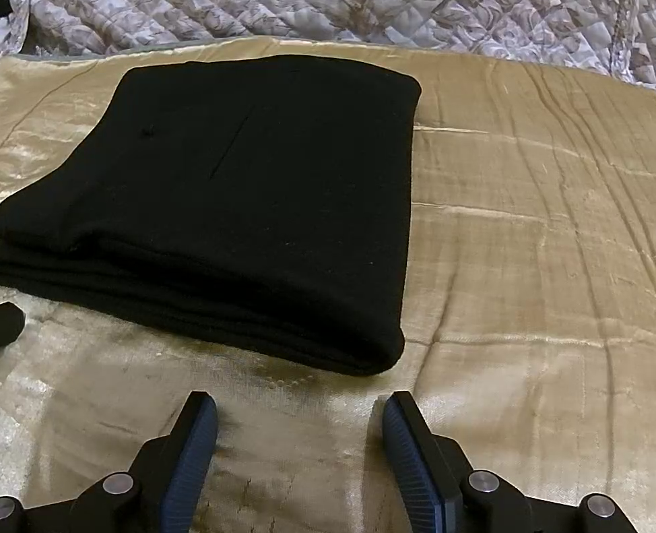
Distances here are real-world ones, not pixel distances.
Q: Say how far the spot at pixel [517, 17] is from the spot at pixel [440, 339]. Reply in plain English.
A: Roughly 40.6 centimetres in a straight line.
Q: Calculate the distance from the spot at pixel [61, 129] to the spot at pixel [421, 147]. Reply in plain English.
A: Approximately 30.2 centimetres.
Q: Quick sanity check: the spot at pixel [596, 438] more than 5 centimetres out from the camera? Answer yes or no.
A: Yes.
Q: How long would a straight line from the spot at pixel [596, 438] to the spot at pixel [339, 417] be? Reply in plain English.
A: Best guess: 8.4 centimetres.
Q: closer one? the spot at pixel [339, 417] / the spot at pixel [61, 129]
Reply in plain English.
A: The spot at pixel [339, 417] is nearer the lens.
